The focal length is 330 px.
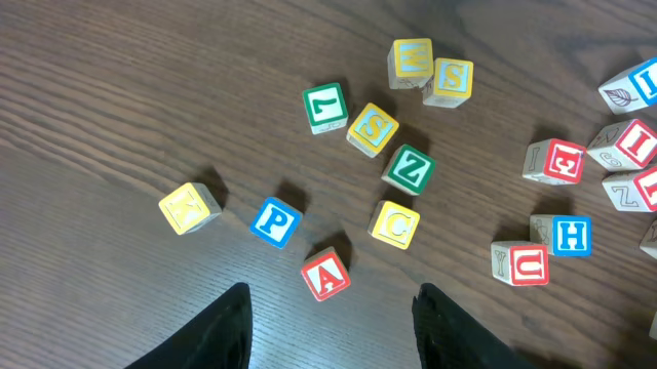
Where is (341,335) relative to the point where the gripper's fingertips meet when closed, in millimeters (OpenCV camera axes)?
(10, 94, 186)

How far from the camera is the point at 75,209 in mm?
284

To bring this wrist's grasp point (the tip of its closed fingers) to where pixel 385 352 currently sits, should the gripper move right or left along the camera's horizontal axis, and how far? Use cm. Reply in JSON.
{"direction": "right", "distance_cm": 4.7}

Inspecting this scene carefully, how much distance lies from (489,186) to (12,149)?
41.4cm

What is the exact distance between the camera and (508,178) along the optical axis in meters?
0.289

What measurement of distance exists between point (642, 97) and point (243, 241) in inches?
13.52

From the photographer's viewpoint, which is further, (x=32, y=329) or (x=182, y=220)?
(x=32, y=329)

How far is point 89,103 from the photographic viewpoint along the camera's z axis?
288 millimetres

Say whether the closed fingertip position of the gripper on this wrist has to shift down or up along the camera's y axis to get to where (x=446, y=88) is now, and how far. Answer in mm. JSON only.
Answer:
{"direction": "up", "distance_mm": 110}

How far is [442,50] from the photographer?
29.4 cm

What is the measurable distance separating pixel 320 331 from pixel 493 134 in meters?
0.226

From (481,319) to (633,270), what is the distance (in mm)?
140

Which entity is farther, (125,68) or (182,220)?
(125,68)

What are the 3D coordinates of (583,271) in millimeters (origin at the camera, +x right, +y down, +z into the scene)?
(219, 75, 286)

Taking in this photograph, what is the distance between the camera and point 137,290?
0.922ft

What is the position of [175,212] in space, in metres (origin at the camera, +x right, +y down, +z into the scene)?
(-0.119, 0.021, 0.254)

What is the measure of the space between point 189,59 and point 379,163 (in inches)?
7.46

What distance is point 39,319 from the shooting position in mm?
279

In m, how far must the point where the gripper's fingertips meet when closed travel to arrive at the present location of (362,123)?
0.185

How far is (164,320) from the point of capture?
0.919 feet

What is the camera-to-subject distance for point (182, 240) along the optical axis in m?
0.283

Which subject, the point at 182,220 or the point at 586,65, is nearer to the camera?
the point at 182,220

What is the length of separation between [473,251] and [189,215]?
23.5 centimetres

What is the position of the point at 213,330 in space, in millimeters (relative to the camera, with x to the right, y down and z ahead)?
(-24, 29, 67)

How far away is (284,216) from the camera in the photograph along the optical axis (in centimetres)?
25.6
